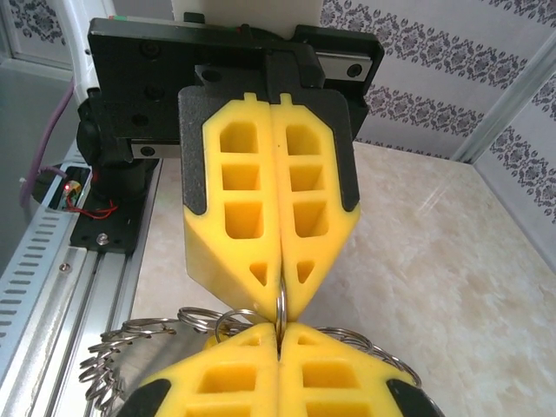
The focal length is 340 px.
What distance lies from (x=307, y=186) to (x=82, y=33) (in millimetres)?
344

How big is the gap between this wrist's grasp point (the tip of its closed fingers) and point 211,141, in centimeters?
5.8

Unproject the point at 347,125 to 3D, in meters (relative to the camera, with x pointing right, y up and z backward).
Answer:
(0.022, 0.028, -0.108)

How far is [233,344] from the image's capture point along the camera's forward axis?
0.078m

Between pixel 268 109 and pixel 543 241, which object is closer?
pixel 268 109

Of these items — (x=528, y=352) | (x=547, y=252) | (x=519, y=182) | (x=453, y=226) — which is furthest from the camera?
(x=519, y=182)

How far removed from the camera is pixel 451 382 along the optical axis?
1.335 feet

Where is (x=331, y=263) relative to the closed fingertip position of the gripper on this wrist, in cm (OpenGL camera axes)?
(1.4, 2.1, -0.3)

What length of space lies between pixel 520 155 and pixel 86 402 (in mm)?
901

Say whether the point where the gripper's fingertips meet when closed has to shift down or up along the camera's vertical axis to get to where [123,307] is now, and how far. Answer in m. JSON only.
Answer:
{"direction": "down", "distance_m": 0.065}

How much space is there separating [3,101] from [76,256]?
1.061 feet

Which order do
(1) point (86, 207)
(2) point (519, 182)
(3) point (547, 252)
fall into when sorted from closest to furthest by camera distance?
(1) point (86, 207) → (3) point (547, 252) → (2) point (519, 182)

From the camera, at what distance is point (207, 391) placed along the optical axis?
0.068 metres

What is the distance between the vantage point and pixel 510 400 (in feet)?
1.352

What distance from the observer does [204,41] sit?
0.351 ft

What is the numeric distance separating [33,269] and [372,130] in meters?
0.712

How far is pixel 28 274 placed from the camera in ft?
1.147

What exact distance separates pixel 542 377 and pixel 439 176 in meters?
0.419

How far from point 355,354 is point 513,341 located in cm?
53.8

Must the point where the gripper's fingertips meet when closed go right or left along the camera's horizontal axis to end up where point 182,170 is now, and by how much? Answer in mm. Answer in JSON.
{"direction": "left", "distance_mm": 26}

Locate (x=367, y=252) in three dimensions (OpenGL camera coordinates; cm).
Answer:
(13.6, -6.1, -52.0)

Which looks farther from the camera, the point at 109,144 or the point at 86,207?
the point at 86,207

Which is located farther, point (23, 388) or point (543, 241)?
point (543, 241)

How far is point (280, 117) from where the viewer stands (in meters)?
0.103

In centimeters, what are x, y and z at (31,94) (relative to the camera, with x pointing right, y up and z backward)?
(-39.7, 19.0, -54.5)

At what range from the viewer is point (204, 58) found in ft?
0.359

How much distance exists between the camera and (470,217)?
66.8 cm
